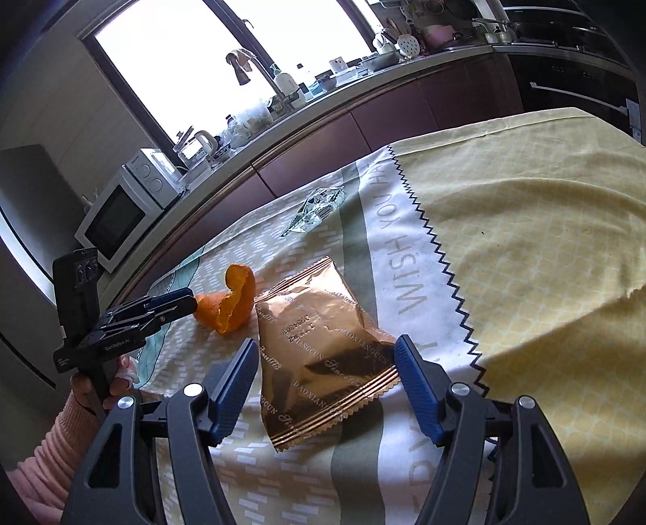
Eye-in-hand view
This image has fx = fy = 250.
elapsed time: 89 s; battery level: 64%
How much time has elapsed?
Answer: 89 seconds have elapsed.
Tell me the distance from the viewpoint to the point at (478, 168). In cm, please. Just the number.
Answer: 18.5
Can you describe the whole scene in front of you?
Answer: A kitchen table draped with a patterned cloth holds a shiny bronze packet and a piece of orange peel, with your blue-tipped jaws in the foreground. On the left, a person in a pink sleeve is holding a dark gripper-like device. Behind the table, a counter with a microwave and a sink runs beneath bright windows.
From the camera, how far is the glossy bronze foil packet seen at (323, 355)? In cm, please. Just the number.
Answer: 12.2
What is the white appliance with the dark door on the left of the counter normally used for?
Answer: Heating food
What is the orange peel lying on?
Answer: The orange peel is lying on the cloth that covers the table.
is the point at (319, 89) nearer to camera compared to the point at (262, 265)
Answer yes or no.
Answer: No.
